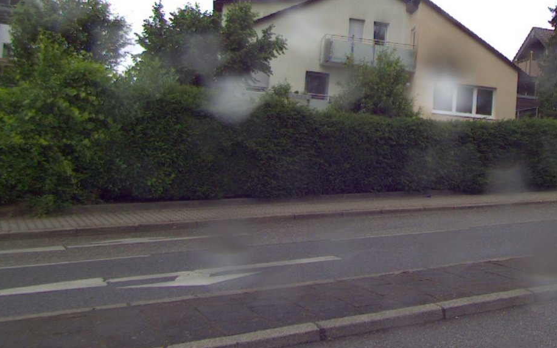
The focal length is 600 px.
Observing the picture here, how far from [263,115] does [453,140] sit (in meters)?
6.14

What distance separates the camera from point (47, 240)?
13240mm

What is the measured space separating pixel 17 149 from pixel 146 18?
1405 cm

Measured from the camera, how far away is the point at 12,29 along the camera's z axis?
16192 mm

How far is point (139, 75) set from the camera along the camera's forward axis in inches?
567

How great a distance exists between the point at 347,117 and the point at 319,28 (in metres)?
13.7

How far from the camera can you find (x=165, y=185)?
14158 mm

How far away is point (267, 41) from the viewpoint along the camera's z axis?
2505 cm

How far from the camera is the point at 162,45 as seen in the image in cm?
2429

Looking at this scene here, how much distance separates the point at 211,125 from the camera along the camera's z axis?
14.4 m

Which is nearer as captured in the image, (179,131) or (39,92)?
(39,92)

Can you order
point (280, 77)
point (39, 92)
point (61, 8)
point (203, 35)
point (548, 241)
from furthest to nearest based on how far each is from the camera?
point (280, 77) → point (203, 35) → point (61, 8) → point (39, 92) → point (548, 241)

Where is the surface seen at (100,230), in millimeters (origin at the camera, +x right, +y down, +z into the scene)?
(-3218, 972, 11550)

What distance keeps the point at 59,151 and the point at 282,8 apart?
17.5 meters

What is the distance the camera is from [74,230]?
11396 millimetres

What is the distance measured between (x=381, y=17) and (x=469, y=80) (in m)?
5.31

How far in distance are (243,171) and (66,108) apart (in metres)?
4.20

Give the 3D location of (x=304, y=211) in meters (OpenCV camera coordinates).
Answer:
(0.60, 0.79, 13.44)

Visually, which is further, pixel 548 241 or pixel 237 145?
pixel 237 145

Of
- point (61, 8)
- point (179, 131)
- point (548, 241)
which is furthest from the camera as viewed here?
point (61, 8)

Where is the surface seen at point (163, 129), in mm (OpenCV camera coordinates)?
(-2567, -994, 13959)

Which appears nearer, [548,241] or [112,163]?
[548,241]

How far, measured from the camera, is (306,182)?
617 inches
